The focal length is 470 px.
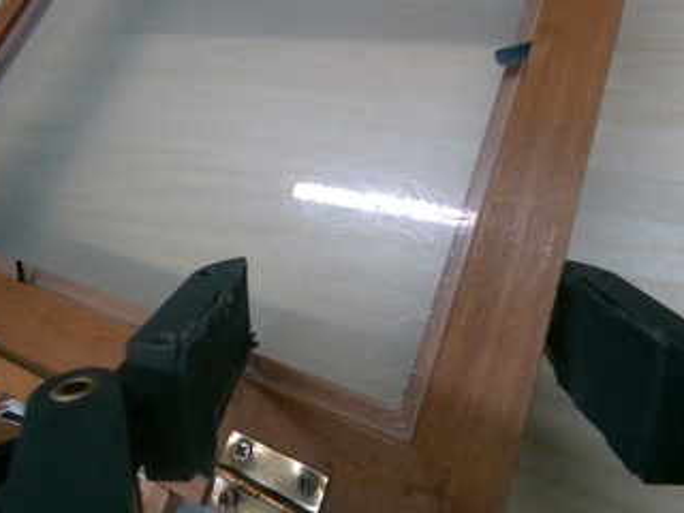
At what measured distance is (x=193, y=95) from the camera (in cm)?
21.9

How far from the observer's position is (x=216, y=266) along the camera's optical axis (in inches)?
3.68

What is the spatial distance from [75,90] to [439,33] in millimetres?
196

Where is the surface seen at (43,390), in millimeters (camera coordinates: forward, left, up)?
(62, 39, -18)

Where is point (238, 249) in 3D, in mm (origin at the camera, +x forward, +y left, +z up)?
(179, 39, 3)

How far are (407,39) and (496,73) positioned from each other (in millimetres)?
42

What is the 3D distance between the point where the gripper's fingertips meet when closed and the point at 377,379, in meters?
0.045

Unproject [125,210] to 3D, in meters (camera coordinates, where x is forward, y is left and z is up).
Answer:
(0.208, 0.096, 0.020)

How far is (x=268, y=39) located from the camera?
215mm

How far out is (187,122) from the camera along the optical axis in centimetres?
21.4

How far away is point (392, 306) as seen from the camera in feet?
0.493

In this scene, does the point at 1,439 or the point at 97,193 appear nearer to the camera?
the point at 1,439

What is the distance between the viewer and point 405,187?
0.164 m

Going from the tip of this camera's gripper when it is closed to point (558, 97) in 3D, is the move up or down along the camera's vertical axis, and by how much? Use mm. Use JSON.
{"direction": "up", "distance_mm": 40}

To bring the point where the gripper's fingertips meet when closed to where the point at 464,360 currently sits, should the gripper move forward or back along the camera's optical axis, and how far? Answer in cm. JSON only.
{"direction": "back", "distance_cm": 3.2}

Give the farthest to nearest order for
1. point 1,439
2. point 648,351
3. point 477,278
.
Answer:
point 1,439
point 477,278
point 648,351

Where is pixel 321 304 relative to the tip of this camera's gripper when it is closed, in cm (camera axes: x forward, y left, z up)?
(4.7, 1.9, -1.0)

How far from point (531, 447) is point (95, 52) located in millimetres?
286

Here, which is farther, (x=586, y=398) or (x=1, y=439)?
(x=1, y=439)

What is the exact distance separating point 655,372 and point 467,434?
2.9 centimetres

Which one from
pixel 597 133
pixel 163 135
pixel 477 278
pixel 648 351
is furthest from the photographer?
pixel 163 135

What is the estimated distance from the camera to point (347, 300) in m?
0.156

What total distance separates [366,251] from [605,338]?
3.72 inches

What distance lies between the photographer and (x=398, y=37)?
18.8 cm

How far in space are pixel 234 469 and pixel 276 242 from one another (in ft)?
0.331

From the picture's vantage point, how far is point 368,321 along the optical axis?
15.2 centimetres

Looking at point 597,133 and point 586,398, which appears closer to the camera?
point 586,398
